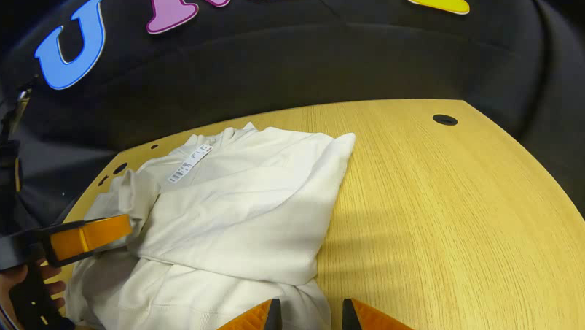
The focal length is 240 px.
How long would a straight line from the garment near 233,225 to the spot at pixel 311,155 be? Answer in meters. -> roughly 0.176 meters
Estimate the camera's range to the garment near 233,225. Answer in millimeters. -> roughly 217 millimeters
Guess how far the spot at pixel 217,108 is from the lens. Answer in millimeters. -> roughly 572 millimeters
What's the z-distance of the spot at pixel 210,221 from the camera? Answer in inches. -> roughly 10.3 inches
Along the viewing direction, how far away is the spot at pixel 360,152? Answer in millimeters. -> roughly 362 millimeters
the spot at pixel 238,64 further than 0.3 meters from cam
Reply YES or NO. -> YES
